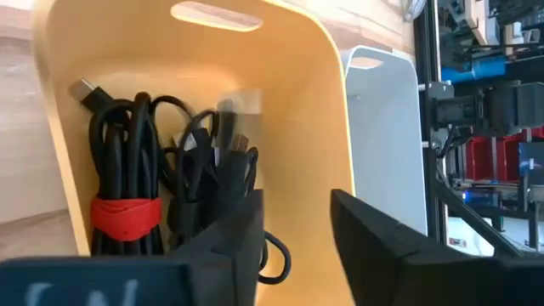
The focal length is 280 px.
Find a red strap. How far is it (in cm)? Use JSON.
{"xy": [125, 218], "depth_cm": 12.5}
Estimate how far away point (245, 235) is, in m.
0.068
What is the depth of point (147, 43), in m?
0.139
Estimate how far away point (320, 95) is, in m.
0.171
